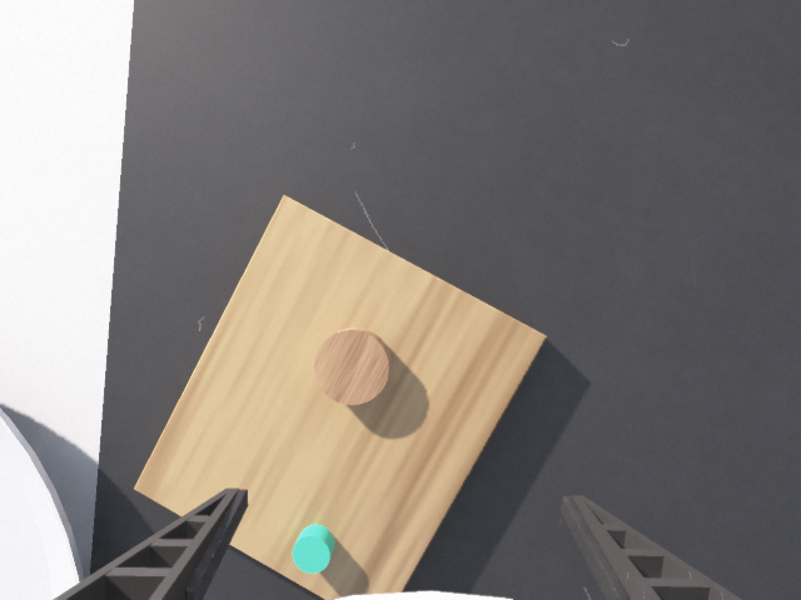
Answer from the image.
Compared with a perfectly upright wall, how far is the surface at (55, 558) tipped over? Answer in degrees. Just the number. 68
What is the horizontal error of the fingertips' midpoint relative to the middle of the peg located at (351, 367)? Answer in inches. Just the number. 1.2
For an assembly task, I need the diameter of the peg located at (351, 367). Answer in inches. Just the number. 0.8
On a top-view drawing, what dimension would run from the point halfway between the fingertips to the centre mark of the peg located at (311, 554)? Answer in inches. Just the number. 1.6
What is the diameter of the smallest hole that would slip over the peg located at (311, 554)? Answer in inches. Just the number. 0.4
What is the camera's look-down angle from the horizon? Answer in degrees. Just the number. 85
